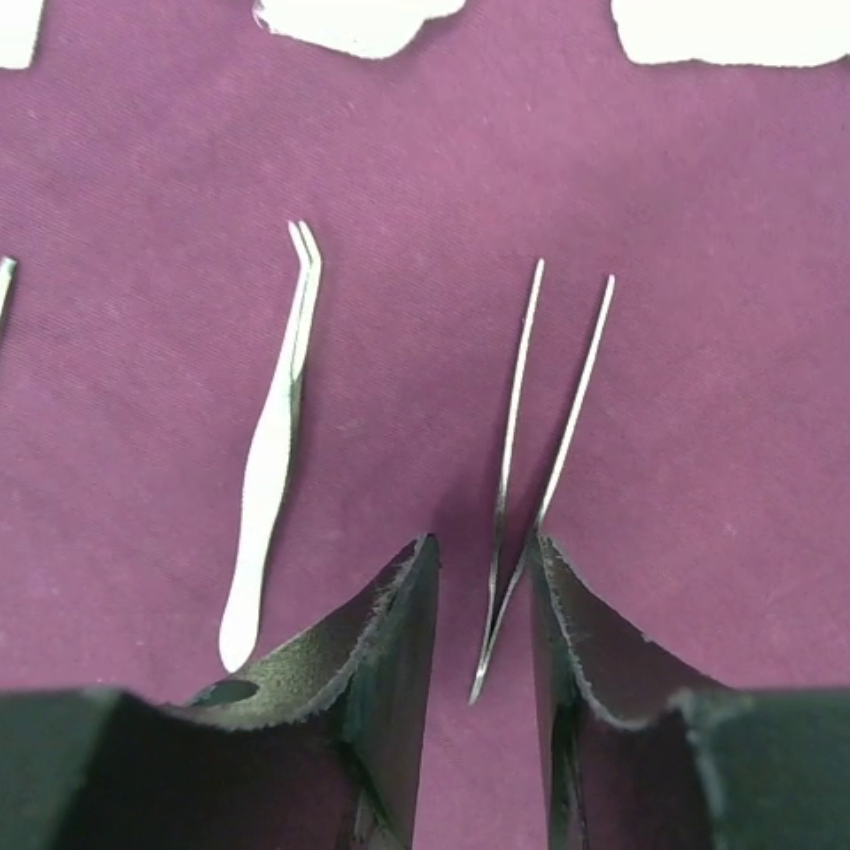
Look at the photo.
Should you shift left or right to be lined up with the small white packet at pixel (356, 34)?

Left

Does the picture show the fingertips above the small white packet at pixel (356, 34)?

No

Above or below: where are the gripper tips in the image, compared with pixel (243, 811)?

Above

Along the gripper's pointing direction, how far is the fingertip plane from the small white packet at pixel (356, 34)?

0.057 m

